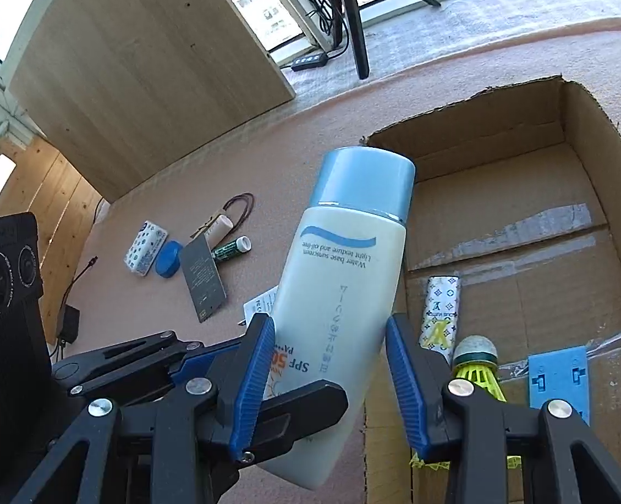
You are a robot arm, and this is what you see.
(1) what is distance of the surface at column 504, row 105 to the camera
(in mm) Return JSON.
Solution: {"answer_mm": 192}
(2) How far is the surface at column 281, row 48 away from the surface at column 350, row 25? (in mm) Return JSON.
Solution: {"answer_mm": 221}
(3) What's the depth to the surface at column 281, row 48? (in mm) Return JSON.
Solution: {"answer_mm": 527}
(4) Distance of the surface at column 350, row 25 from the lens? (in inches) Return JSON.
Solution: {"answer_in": 13.7}
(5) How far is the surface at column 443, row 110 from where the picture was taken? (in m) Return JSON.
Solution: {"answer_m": 0.207}
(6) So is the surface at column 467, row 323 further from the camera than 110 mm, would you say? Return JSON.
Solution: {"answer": true}
